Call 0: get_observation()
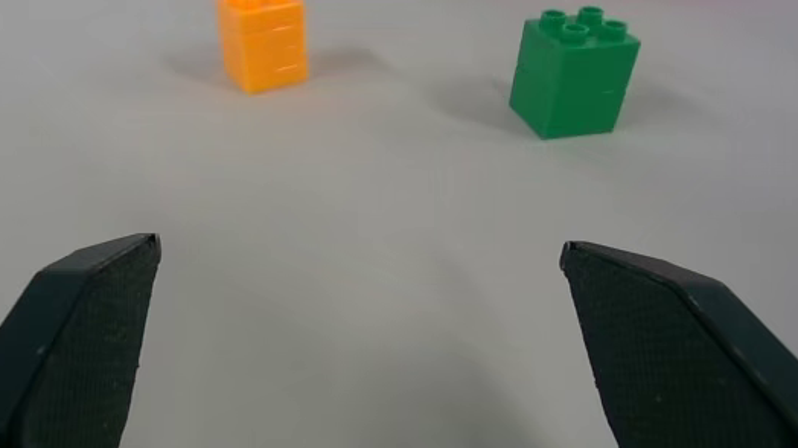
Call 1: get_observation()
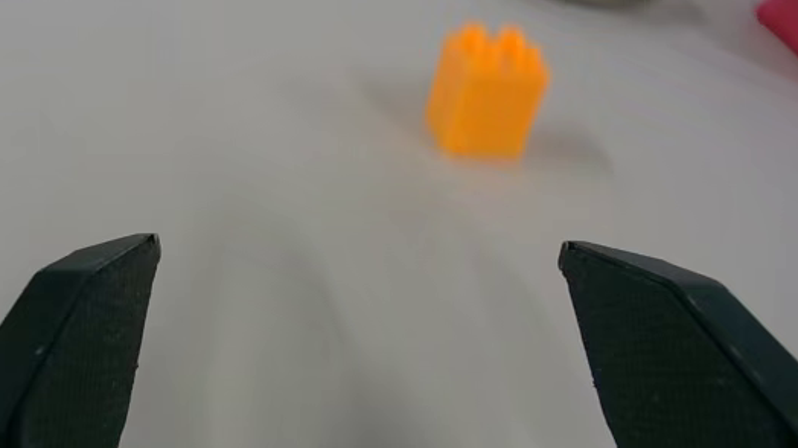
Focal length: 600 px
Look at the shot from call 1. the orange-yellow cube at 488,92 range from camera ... 8.9 inches
